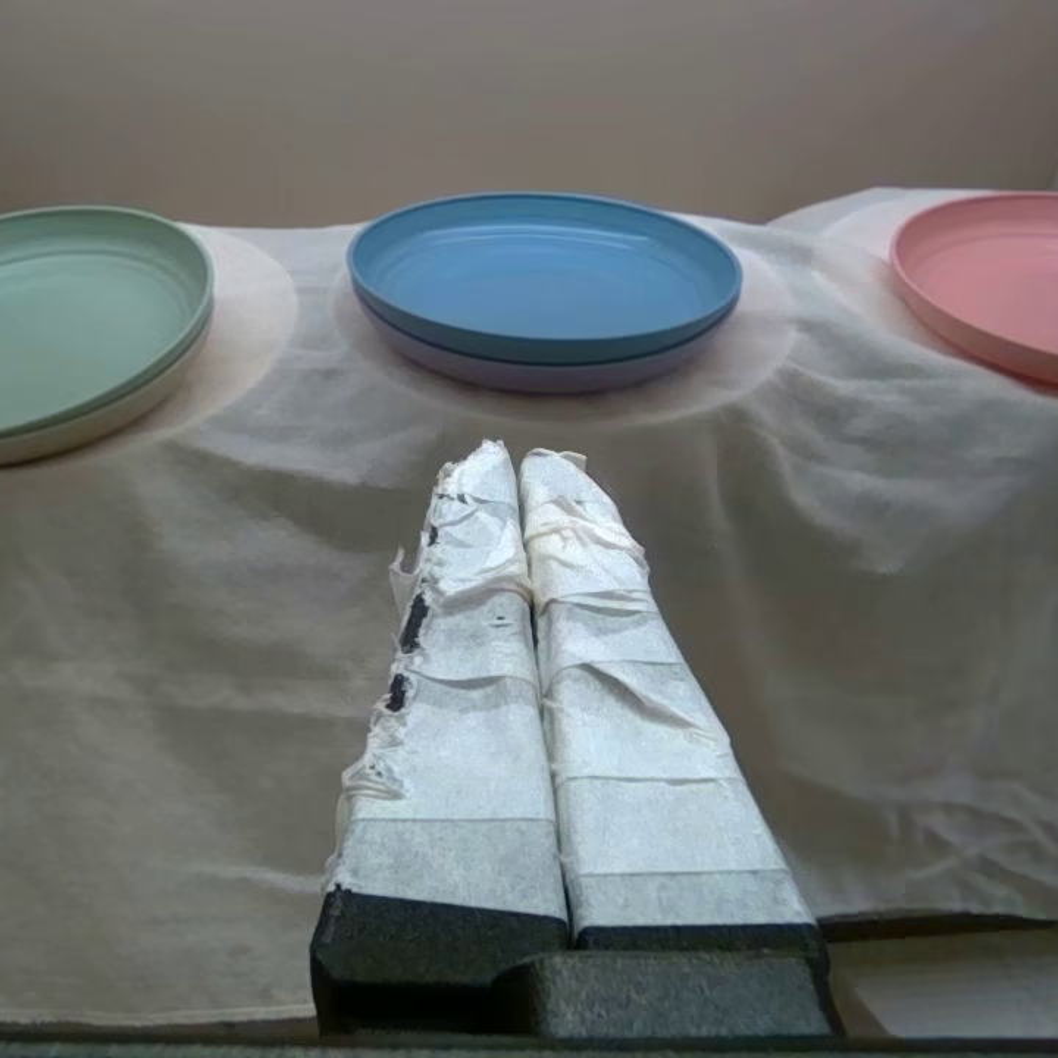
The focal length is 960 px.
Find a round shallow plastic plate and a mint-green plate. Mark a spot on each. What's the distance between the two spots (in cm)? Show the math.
Round shallow plastic plate: at (556, 281), depth ≈ 50.6 cm
Mint-green plate: at (27, 313), depth ≈ 48.2 cm
Difference across the image ≈ 27.1 cm
Depth difference = 50.6 - 48.2 = 2.4 cm
Distance = sqrt(difference across the image^2 + depth difference^2) = sqrt(27.1^2 + 2.4^2) = 27.2 cm
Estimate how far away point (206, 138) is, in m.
0.648
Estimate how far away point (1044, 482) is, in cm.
42.6
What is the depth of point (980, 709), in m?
0.478
